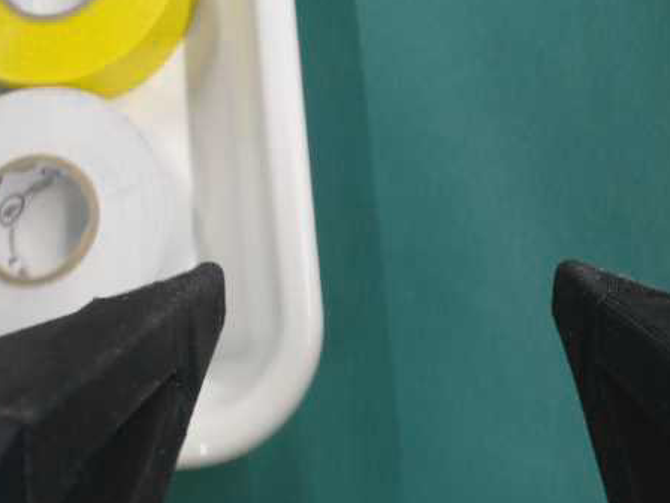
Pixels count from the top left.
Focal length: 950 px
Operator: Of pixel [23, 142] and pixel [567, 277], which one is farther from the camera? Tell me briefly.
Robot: Pixel [23, 142], I'd say.
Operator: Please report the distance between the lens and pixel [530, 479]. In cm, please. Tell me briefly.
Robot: 24cm from the camera.
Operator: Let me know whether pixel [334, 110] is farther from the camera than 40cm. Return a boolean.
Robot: false
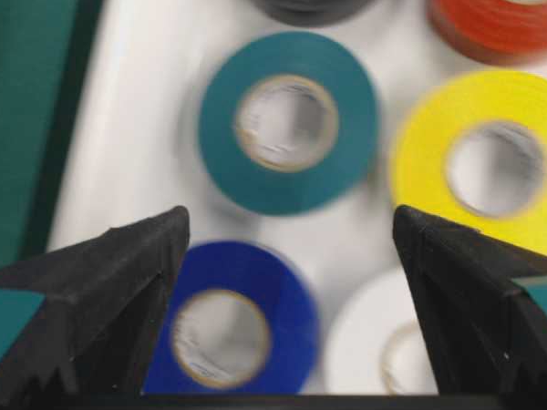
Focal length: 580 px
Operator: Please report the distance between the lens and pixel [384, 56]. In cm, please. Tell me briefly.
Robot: 23cm from the camera.
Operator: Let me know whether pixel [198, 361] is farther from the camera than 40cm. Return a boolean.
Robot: false
